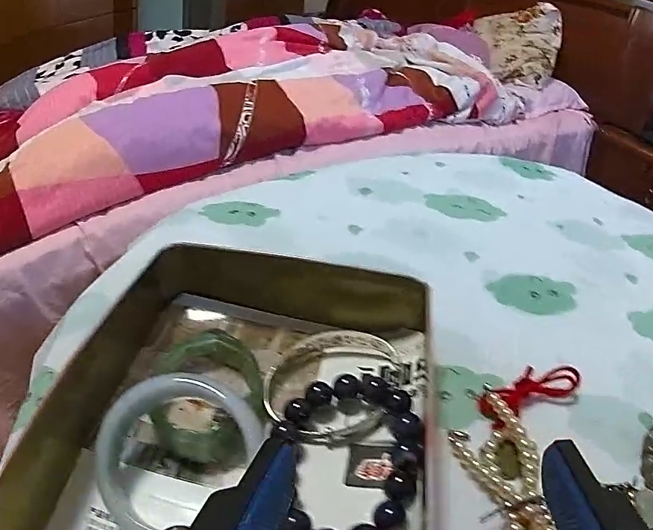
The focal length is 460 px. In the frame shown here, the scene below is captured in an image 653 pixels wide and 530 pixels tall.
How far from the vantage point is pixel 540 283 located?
0.299 meters

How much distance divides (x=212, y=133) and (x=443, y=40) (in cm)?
98.6

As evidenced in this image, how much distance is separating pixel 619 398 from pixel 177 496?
0.233 m

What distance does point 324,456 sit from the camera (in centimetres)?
18.8

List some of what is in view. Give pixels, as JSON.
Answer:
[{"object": "dark bead bracelet", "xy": [352, 469]}, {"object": "pale bangle", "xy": [180, 454]}, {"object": "green bangle", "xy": [210, 359]}, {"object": "silver bangle", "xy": [273, 376]}]

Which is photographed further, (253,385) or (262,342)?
(262,342)

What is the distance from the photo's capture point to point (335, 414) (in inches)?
8.19

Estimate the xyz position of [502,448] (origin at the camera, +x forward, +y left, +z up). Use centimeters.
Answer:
(19.1, -8.1, -8.6)

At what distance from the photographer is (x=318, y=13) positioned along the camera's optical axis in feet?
9.827

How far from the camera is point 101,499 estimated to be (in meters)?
0.158

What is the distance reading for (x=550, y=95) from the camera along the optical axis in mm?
1351

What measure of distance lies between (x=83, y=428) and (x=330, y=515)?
117 millimetres

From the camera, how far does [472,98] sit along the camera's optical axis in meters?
1.134

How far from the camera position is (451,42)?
1392 millimetres

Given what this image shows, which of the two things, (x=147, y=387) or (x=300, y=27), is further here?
(x=300, y=27)

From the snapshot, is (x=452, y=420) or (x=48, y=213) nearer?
(x=452, y=420)

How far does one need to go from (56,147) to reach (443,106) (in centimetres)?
90.3

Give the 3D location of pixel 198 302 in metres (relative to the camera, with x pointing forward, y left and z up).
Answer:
(0.264, 0.076, -0.020)
